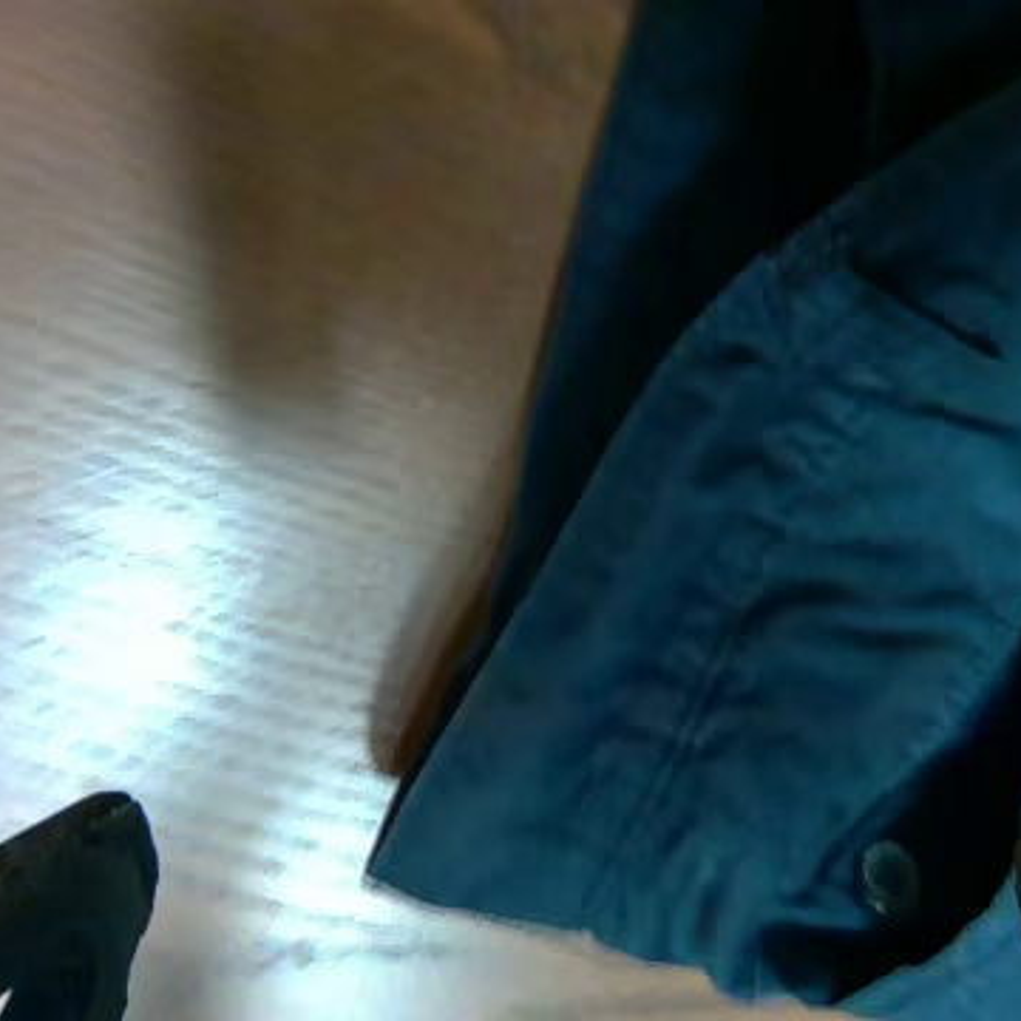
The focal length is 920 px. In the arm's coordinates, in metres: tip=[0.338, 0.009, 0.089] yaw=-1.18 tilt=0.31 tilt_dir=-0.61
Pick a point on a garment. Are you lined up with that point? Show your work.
Garment: pixel (1019, 526)
Going straight down, the gripper lands at: (457, 540)
Offset right in the picture ≈ 0.130 m
Offset up in the picture ≈ -0.004 m
Picture right, in the arm's axes = (cos(yaw), sin(yaw)) = (cos(-1.18), sin(-1.18)) = (0.381, -0.925)
Picture up, in the arm's axes = (-sin(yaw), cos(yaw)) = (0.925, 0.381)
Move = offset right · picture right + offset up · picture up = 0.130 · (0.381, -0.925) + (-0.004) · (0.925, 0.381) = (0.046, -0.122) m
Goal = tip + move = (0.338, 0.009) + (0.046, -0.122) = (0.384, -0.113) m
Distance to move = √(0.046² + (-0.122)²) = 0.130 m
Lined up (within 0.02 m)? 0.130 ≥ 0.02, so no
